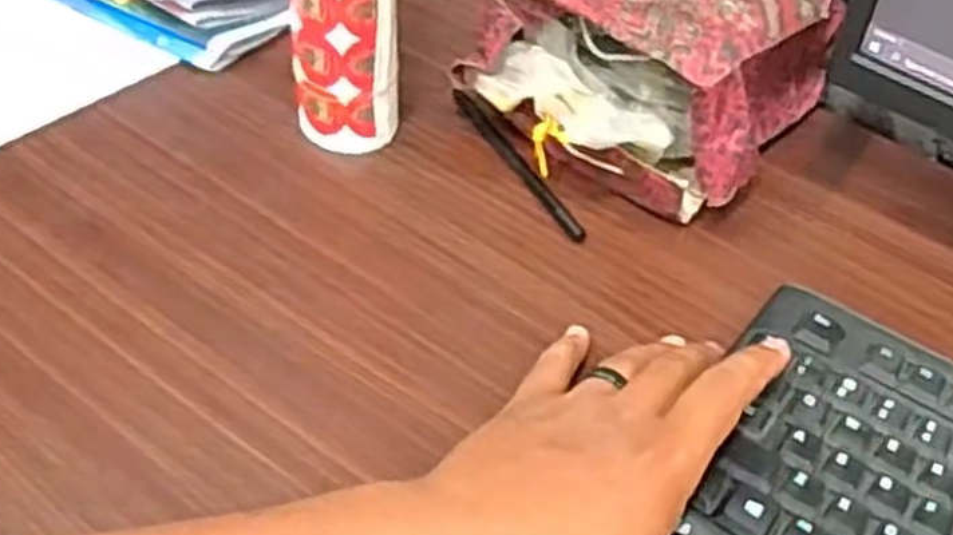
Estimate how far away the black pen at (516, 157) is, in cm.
56.6
